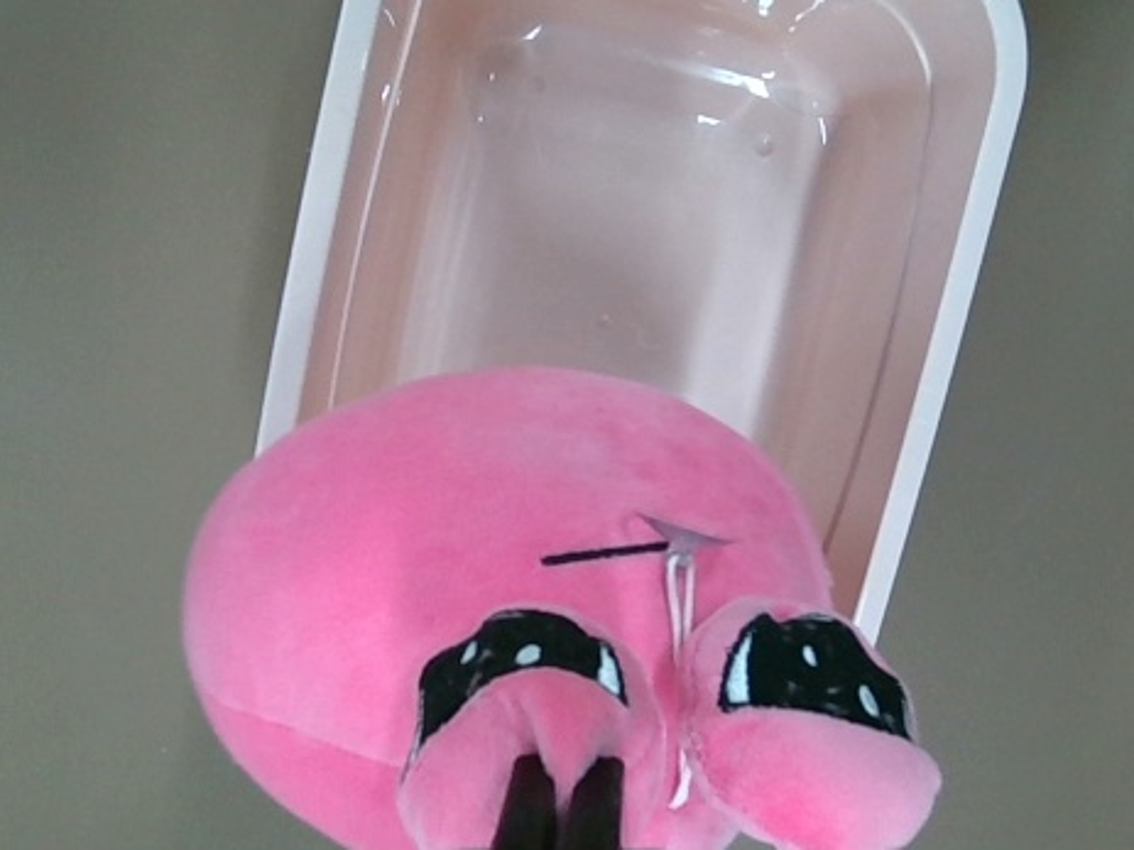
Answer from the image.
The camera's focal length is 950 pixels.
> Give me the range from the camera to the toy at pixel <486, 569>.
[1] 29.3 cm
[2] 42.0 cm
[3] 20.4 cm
[3] 20.4 cm
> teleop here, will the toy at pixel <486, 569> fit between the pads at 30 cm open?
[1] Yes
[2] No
[1] Yes
